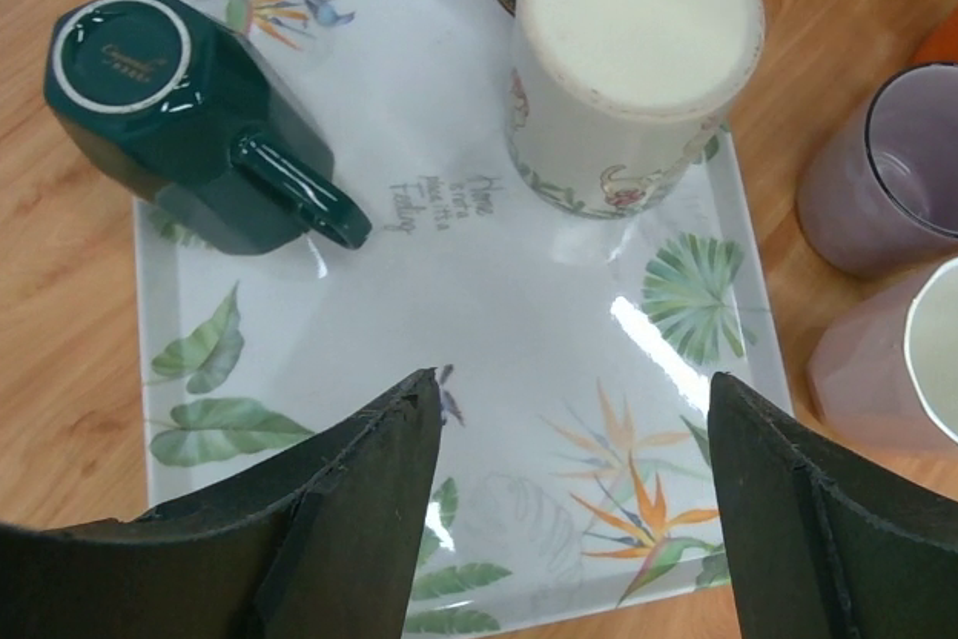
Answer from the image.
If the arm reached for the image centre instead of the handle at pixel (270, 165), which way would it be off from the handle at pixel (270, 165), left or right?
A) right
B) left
A
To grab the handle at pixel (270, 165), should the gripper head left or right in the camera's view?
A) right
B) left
B
